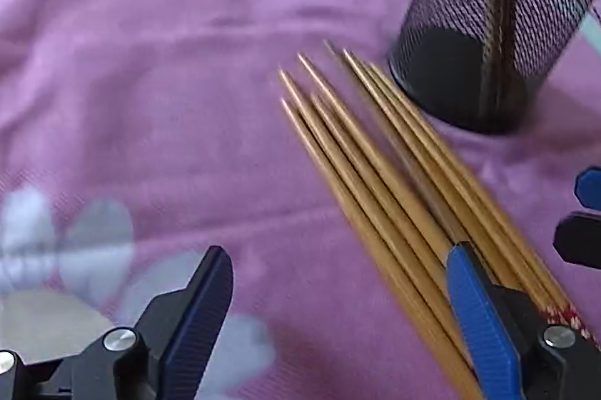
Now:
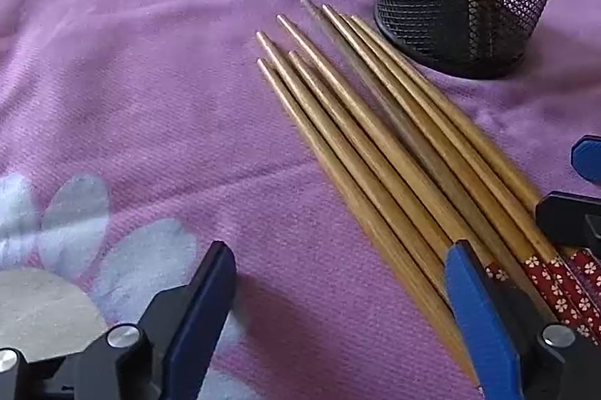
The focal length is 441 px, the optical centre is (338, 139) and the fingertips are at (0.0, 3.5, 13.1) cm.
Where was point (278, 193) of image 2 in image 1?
[301, 233]
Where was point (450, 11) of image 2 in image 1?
[464, 67]
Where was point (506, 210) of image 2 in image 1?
[508, 261]
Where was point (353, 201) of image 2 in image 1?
[371, 245]
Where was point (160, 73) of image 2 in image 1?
[185, 103]
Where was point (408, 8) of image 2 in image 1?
[424, 61]
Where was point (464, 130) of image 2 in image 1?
[470, 182]
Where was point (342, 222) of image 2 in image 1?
[360, 265]
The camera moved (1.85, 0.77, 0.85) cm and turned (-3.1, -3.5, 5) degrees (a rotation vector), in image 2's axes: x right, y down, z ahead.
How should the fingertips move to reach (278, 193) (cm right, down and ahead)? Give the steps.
In image 1: (301, 233)
Lens distortion: small
Corrected for the turn = (301, 233) rotated by (3.1, 3.5, -5) degrees = (335, 210)
Shift in x = 335 - 278 = 57 px
Pixels from centre = 335 - 338 = -3 px
Depth = (focal length · move right - pixels from centre · move ahead) / shift = (441 · 1.85 - (-3) · 0.85) / 57 = (815.85 - (-2.55)) / 57 = 818.4 / 57 = 14.4 cm
Right of the camera = (x - centre x) · depth / focal length = (278 - 338) · 14.4 / 441 = -2.0 cm
Down from the camera = (y - centre y) · depth / focal length = (193 - 139) · 14.4 / 441 = 1.8 cm
Offset = (right, down, depth) - fingertips = (-2.0, 1.8, 14.4) - (0.0, 3.5, 13.1) = (-2.0, -1.7, 1.3) cm
Between the fingers? no
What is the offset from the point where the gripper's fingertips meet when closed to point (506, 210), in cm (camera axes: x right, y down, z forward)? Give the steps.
In image 1: (508, 261)
Lens distortion: too large to triangulate
Depth by eye ≈ 14.2 cm
Right of the camera ≈ 5.8 cm
Down from the camera ≈ 2.4 cm
Offset = (right, down, depth) - fingertips = (5.8, 2.4, 14.2) - (0.0, 3.5, 13.1) = (5.8, -1.1, 1.1) cm
Between the fingers? no
